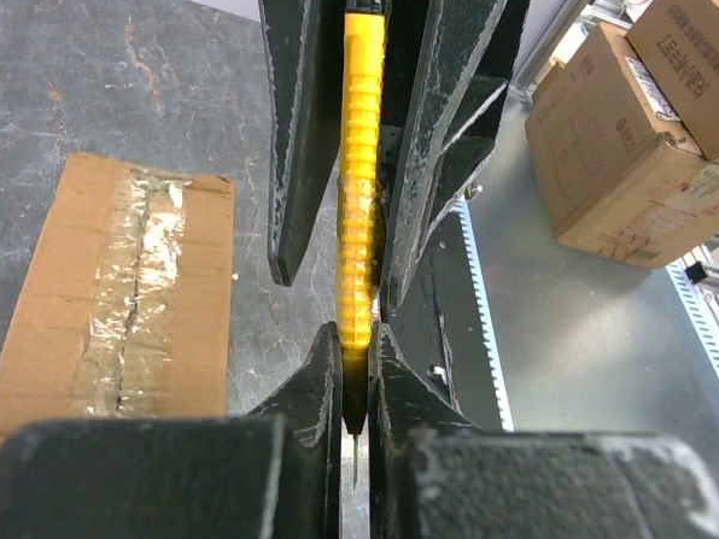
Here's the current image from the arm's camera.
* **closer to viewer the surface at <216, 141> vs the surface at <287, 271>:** surface at <287, 271>
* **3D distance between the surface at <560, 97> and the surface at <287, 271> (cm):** 70.6
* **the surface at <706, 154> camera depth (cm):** 50.7
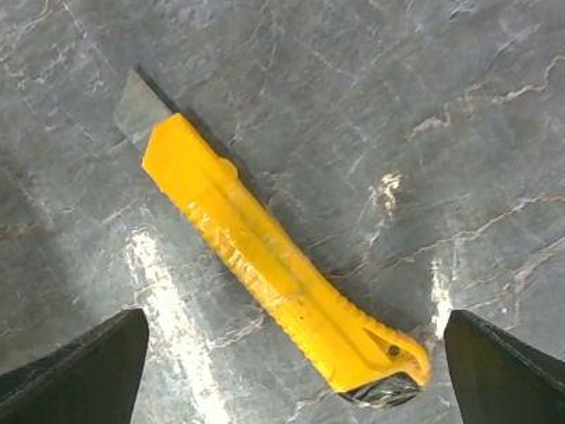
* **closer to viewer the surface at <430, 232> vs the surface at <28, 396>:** surface at <28, 396>
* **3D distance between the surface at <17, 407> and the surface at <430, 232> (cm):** 14.5
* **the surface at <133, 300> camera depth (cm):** 20.3
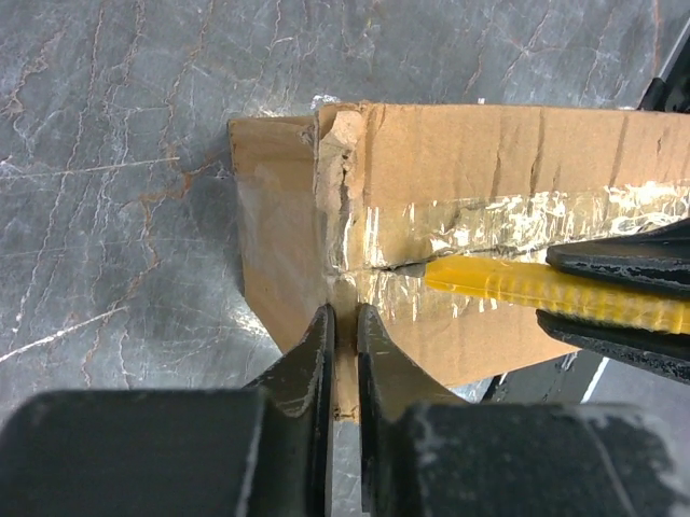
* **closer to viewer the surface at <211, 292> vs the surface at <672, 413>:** surface at <211, 292>
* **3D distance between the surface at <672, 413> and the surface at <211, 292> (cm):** 56.4
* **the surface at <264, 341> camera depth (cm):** 27.7
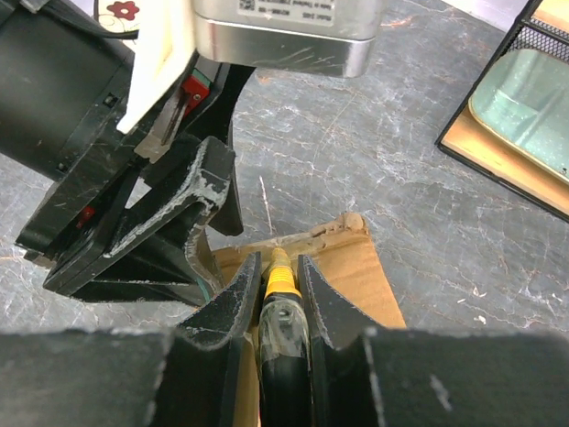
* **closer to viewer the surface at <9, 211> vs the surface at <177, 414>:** surface at <177, 414>
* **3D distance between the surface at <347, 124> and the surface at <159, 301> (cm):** 30.7
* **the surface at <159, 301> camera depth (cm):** 17.7
